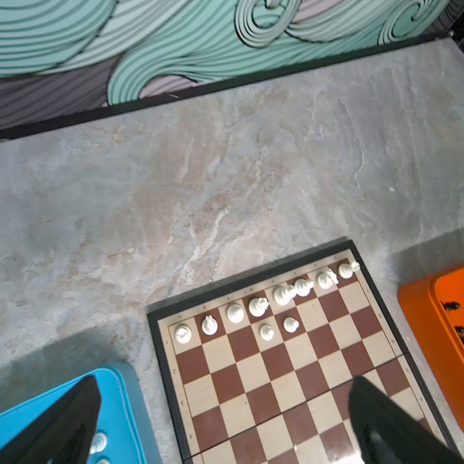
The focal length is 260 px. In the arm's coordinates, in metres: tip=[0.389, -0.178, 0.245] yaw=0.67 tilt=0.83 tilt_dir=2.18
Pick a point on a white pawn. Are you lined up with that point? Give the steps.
White pawn: pixel (304, 285)
Where the gripper would land if lowered vertically: (209, 358)
Error right in the image: about 0.114 m
Error up in the image: about 0.075 m
Image right, in the arm's axes = (cos(yaw), sin(yaw)) = (cos(0.67), sin(0.67)) = (0.784, 0.621)
Image up, in the arm's axes = (-sin(yaw), cos(yaw)) = (-0.621, 0.784)
Move = error right * image right + error up * image up = 0.114 * (0.784, 0.621) + 0.075 * (-0.621, 0.784) = (0.043, 0.130) m
Target = tip + move = (0.389, -0.178) + (0.043, 0.130) = (0.432, -0.048) m
Distance to move = sqrt(0.043^2 + 0.130^2) = 0.137 m
Lined up (within 0.02 m)? 0.137 >= 0.02, so no
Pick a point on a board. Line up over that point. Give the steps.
Board: pixel (258, 395)
Where the gripper would land if lowered vertically: (209, 358)
Error right in the image: about 0.055 m
Error up in the image: about -0.036 m
Image right, in the arm's axes = (cos(yaw), sin(yaw)) = (cos(0.67), sin(0.67)) = (0.784, 0.621)
Image up, in the arm's axes = (-sin(yaw), cos(yaw)) = (-0.621, 0.784)
Move = error right * image right + error up * image up = 0.055 * (0.784, 0.621) + (-0.036) * (-0.621, 0.784) = (0.065, 0.006) m
Target = tip + move = (0.389, -0.178) + (0.065, 0.006) = (0.454, -0.172) m
Distance to move = sqrt(0.065^2 + 0.006^2) = 0.065 m
Already lined up (within 0.02 m)? 0.065 >= 0.02, so no
